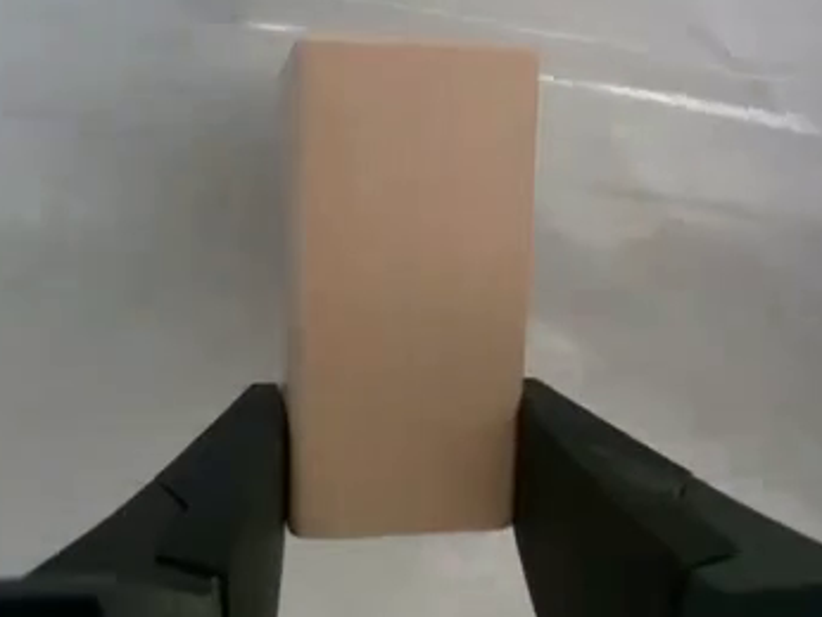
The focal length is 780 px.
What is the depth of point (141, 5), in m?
0.128
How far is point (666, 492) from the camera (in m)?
0.073
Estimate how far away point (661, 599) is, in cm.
6.6
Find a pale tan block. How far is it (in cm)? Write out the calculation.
Location: (412, 250)
Edge pixels: (412, 43), (412, 532)
Apparent size = 532 - 43 = 489 px
True size: about 5.8 cm
Distance from the camera = focal length * true size / apparent size = 780 * 5.8 / 489 = 9.3 cm
